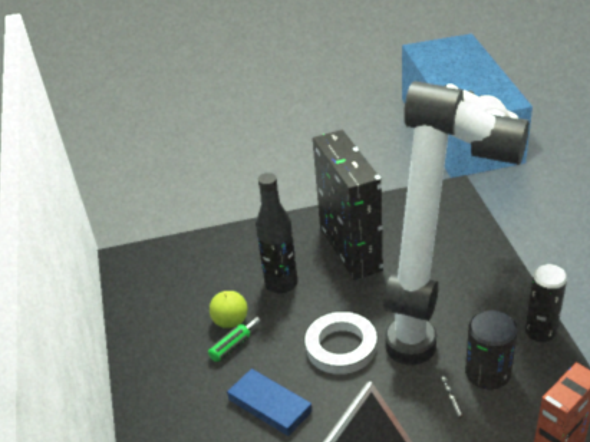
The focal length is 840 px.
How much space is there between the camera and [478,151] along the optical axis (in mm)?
1178

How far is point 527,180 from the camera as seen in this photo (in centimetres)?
279.6

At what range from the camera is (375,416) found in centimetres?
106.7

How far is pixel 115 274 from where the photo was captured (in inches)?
61.74

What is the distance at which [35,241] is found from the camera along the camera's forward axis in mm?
1018

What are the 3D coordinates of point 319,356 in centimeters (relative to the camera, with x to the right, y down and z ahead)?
(3.9, 21.8, 133.6)

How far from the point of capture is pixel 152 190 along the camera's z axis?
114.86 inches

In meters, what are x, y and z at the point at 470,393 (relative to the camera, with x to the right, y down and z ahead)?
(0.274, 0.271, 1.278)

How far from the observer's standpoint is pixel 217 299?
1.41m

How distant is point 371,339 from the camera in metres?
1.35

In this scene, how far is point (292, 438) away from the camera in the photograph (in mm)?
1247
